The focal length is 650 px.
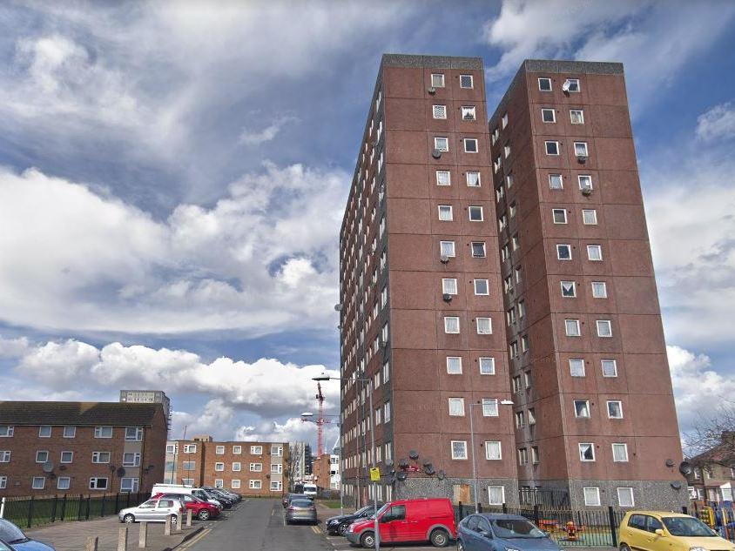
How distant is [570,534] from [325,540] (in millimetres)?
11467

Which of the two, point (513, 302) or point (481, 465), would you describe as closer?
point (481, 465)

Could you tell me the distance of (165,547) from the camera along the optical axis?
81.7 ft

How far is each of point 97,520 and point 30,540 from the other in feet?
88.0

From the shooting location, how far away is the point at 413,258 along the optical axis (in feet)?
161

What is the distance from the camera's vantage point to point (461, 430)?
44812mm

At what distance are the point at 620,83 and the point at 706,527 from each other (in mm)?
43123

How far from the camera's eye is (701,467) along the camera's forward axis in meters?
34.8

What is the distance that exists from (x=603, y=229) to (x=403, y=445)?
2222 cm

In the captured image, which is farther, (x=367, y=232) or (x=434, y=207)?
(x=367, y=232)

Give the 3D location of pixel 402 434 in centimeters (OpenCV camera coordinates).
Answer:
(242, 1094, 4438)

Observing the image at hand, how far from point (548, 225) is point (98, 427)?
53.8m

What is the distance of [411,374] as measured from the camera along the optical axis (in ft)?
151

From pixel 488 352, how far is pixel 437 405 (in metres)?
5.61

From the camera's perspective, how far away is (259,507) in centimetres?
6725

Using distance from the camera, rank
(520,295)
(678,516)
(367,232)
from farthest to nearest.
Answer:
(367,232) > (520,295) > (678,516)

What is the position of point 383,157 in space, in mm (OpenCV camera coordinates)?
(1317, -9613, 52875)

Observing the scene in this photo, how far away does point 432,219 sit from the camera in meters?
50.2

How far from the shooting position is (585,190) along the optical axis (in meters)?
50.0

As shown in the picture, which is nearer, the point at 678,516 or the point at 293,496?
the point at 678,516

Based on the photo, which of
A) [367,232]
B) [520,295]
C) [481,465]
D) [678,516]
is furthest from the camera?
[367,232]

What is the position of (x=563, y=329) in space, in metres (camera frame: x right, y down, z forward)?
(14.11, 3.88, 46.47)

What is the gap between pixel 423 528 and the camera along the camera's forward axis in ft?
89.9
